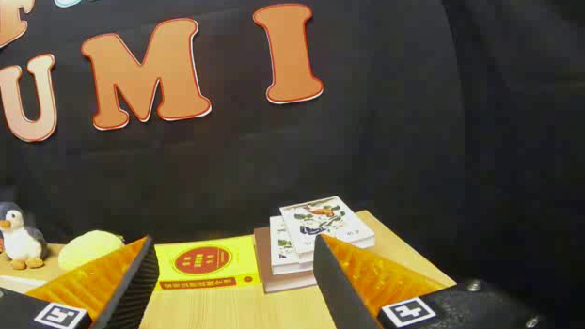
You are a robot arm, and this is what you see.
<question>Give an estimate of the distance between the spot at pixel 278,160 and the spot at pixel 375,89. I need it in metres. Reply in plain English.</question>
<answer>The segment joining the spot at pixel 278,160 and the spot at pixel 375,89 has a length of 0.361 metres.</answer>
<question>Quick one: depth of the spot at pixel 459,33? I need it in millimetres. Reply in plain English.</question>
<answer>Seen from the camera, the spot at pixel 459,33 lies at a depth of 754 millimetres.</answer>
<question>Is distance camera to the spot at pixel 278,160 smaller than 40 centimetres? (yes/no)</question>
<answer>no</answer>
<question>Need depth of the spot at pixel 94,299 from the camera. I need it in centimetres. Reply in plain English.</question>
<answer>The depth of the spot at pixel 94,299 is 8.5 centimetres.</answer>
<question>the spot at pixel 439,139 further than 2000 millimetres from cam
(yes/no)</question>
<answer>no</answer>
